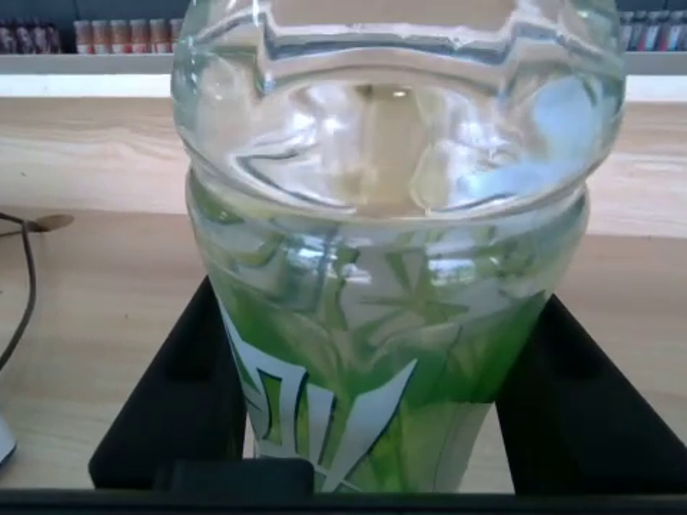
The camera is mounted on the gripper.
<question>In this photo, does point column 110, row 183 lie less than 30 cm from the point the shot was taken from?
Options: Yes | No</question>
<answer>No</answer>
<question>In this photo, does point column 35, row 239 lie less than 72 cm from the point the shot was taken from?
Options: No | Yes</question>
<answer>Yes</answer>
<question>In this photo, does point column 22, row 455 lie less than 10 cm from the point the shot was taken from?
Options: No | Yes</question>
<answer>No</answer>
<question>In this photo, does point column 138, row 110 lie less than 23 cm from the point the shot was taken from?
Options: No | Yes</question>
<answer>No</answer>
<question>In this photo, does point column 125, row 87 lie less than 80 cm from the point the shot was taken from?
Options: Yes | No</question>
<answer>Yes</answer>
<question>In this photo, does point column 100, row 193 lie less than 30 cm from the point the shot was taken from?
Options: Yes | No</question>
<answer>No</answer>
